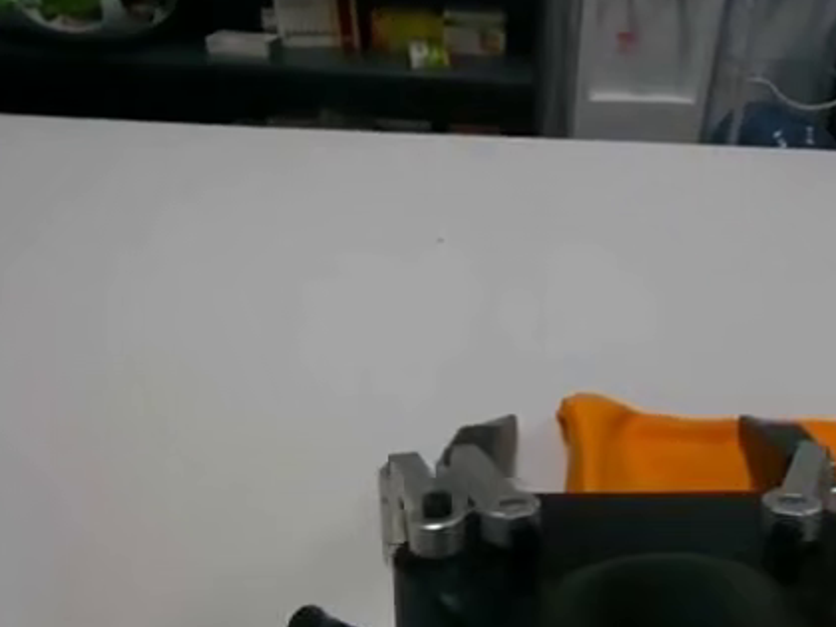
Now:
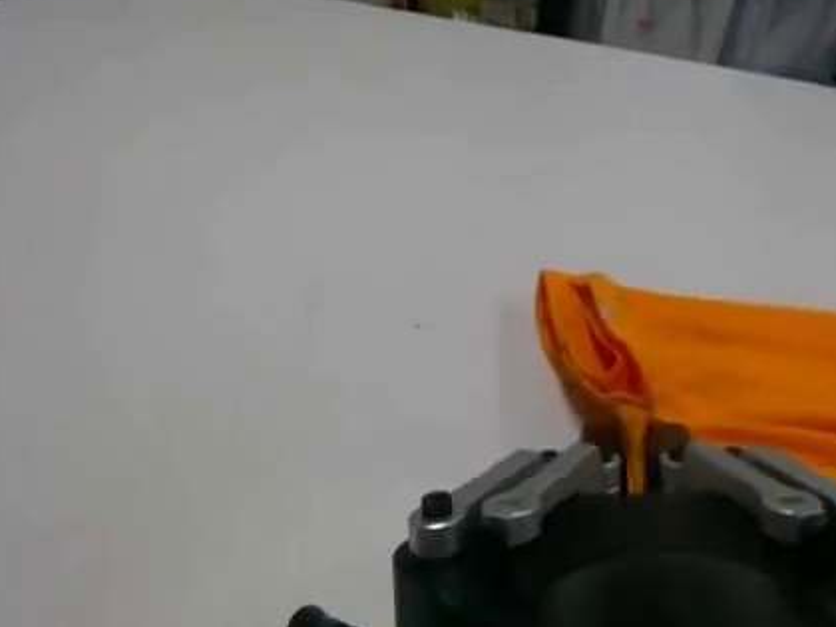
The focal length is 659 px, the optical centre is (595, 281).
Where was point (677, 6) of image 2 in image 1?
[661, 13]
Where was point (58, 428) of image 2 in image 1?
out of view
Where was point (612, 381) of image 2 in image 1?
out of view
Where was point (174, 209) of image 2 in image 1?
out of view
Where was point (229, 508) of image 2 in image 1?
out of view
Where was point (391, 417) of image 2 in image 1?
out of view
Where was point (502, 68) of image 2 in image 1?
[440, 219]
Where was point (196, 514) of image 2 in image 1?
out of view
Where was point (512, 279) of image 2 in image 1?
out of view
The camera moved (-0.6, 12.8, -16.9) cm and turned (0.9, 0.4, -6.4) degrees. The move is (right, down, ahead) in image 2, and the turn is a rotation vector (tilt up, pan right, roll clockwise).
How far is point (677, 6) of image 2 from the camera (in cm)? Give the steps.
In image 1: (661, 13)
Lens distortion: small
With the camera's turn undone = (661, 13) rotated by (-0.9, -0.4, 6.4) degrees = (685, 34)
Parallax in y = 34 - 6 = 28 px
Pixels from centre = 34 - 281 = -247 px
Depth = (focal length * move down - pixels from centre * move ahead) / parallax = (659 * 12.8 - (-247) * (-16.9)) / 28 = (8435.2 - 4174.3) / 28 = 4260.9 / 28 = 152.2 cm
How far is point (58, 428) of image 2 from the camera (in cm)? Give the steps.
In image 1: out of view, so can't triangulate
Estimated depth ~ 19.1 cm
